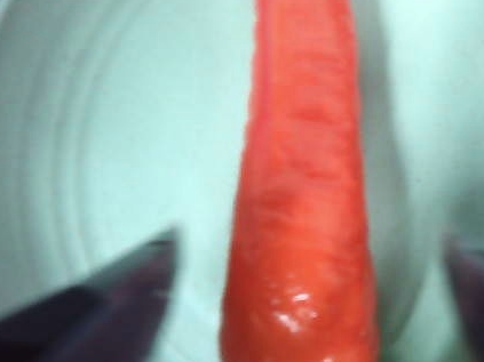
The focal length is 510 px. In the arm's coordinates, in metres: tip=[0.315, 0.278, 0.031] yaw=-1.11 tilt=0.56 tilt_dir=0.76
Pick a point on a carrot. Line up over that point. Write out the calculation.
Carrot: at (304, 186)
Where the gripper would land: (313, 238)
Error right in the image ≈ 0.000 m
Error up in the image ≈ 0.012 m
Image right, in the arm's axes = (cos(yaw), sin(yaw)) = (cos(-1.11), sin(-1.11)) = (0.445, -0.896)
Image up, in the arm's axes = (-sin(yaw), cos(yaw)) = (0.896, 0.445)
Move = error right * image right + error up * image up = 0.000 * (0.445, -0.896) + 0.012 * (0.896, 0.445) = (0.011, 0.005) m
New position = tip + move = (0.315, 0.278) + (0.011, 0.005) = (0.326, 0.283) m
Distance to move = sqrt(0.011^2 + 0.005^2) = 0.012 m
Lined up before moving (within 0.02 m)? 0.012 < 0.02, so yes
